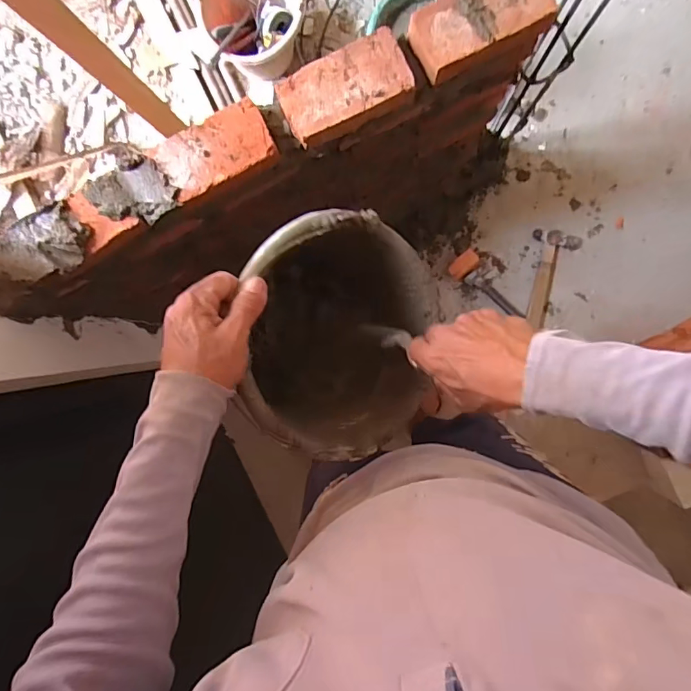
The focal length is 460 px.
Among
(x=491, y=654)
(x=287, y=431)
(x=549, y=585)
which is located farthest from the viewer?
(x=287, y=431)

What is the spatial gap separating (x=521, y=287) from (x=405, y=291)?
767 millimetres

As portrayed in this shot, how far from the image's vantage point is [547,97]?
45.38 inches

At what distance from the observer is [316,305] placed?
1.944 ft

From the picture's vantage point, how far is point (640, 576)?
21.8 centimetres

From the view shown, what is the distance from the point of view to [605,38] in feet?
3.638

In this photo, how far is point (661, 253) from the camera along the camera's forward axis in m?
1.132

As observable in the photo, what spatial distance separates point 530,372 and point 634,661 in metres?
0.195

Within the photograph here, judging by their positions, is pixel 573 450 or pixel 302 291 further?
pixel 573 450

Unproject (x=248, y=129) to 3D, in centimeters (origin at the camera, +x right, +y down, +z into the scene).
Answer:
(-11.9, -26.6, 57.2)

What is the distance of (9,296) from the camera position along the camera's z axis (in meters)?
0.593

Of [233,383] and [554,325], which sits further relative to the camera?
[554,325]

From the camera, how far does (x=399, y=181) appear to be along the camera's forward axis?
0.928m

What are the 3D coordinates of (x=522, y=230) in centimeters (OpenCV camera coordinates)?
(45.2, -29.3, 118.4)

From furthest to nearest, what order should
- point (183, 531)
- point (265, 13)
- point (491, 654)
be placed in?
point (265, 13), point (183, 531), point (491, 654)

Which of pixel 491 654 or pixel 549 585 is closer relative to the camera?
pixel 491 654

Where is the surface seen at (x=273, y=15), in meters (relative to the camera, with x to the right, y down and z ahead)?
(-0.165, -0.762, 1.073)

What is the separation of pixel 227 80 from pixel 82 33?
1.760 feet

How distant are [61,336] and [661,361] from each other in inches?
29.70

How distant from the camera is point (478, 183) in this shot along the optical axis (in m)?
1.149

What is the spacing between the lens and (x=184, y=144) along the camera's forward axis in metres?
0.580

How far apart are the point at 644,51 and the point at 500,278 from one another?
0.619 metres

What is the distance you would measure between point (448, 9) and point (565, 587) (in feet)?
2.009
